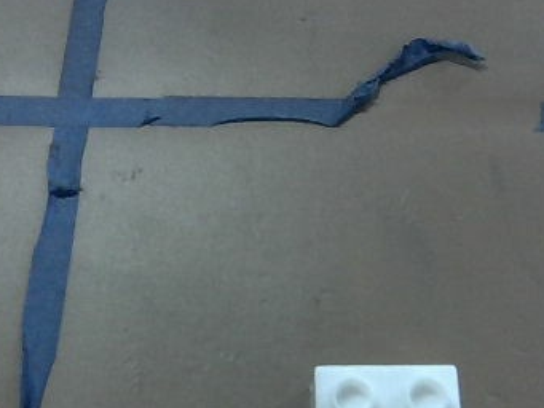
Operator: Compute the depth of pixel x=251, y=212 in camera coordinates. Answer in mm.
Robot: ~202 mm
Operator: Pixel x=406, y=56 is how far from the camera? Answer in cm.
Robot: ~22.4 cm
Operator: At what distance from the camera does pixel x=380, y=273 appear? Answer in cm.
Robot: ~19.4 cm
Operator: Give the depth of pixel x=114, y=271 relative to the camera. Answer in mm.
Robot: ~195 mm
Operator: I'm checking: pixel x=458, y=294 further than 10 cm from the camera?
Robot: yes
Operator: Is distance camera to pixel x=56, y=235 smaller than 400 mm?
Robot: yes
